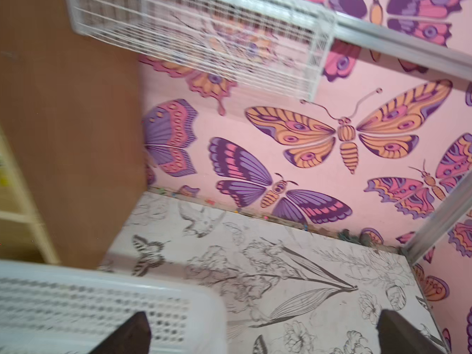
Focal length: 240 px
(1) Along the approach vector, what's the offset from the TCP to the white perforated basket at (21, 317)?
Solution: 137 mm
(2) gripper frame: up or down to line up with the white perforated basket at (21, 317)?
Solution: Down
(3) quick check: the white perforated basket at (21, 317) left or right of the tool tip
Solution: Left
